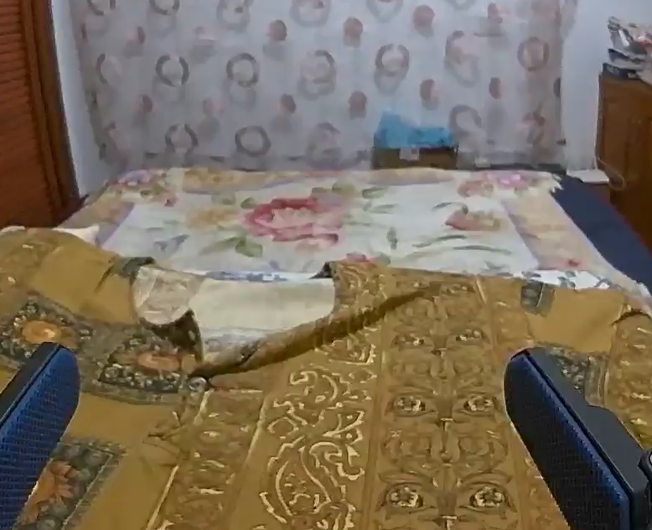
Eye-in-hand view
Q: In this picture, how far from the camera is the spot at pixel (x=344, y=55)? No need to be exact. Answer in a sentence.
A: The spot at pixel (x=344, y=55) has a depth from the camera of 200 cm.
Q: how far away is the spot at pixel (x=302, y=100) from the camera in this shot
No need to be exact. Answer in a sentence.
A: The camera sees the spot at pixel (x=302, y=100) at a depth of 209 cm.
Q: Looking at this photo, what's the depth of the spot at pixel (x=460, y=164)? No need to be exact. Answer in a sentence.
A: Measured from the camera, the spot at pixel (x=460, y=164) is 206 cm away.
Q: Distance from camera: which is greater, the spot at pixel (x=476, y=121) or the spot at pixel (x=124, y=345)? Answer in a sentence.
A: Of the spot at pixel (x=476, y=121) and the spot at pixel (x=124, y=345), the more remote from the camera is the spot at pixel (x=476, y=121).
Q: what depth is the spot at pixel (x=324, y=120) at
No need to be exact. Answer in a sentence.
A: From where the picture was taken, the spot at pixel (x=324, y=120) is about 212 cm away.
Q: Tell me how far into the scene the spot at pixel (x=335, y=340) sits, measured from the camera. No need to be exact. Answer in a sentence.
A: The spot at pixel (x=335, y=340) lies at roughly 38 cm from the camera.
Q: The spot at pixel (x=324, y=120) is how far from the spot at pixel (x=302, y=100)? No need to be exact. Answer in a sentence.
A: Going straight from the spot at pixel (x=302, y=100) to the spot at pixel (x=324, y=120) covers 13 cm.
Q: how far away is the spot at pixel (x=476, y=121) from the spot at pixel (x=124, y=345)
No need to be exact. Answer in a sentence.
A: The distance of the spot at pixel (x=124, y=345) from the spot at pixel (x=476, y=121) is about 197 cm.
